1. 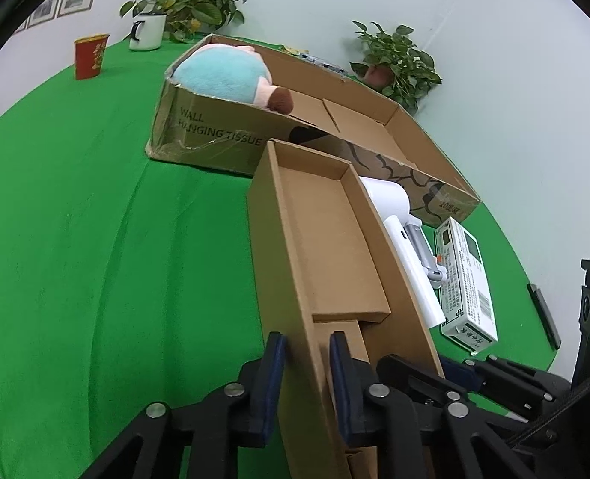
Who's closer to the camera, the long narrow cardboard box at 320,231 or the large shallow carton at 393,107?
long narrow cardboard box
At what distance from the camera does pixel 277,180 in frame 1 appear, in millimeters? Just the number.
181
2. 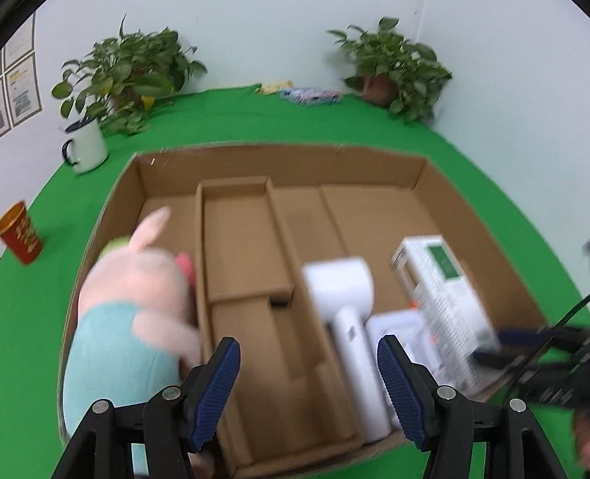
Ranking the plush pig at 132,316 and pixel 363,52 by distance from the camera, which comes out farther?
pixel 363,52
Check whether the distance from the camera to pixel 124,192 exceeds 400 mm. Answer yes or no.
no
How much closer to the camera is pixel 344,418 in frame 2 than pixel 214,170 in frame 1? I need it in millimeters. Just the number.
118
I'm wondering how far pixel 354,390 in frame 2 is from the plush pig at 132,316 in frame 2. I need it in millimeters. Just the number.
168
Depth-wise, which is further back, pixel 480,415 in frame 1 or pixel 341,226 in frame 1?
pixel 341,226 in frame 1
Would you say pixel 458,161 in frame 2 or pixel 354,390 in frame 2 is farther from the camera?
pixel 458,161 in frame 2
